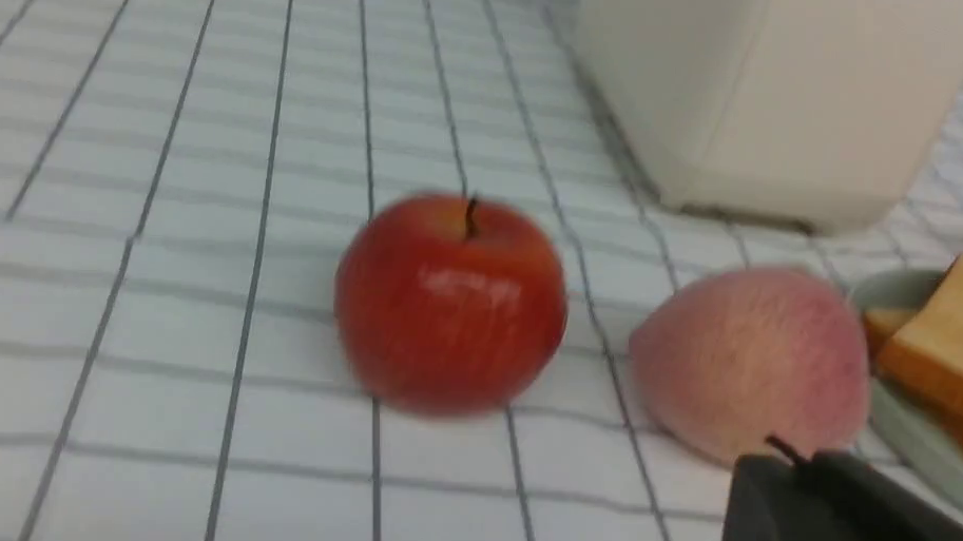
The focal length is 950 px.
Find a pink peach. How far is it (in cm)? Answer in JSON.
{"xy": [748, 352], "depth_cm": 30.2}
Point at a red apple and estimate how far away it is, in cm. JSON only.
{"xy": [447, 284], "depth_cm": 28.1}
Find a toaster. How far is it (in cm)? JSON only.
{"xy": [790, 7], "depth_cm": 41.5}
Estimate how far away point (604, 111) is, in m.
0.581
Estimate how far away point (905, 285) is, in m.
0.452
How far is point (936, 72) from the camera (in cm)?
43.5
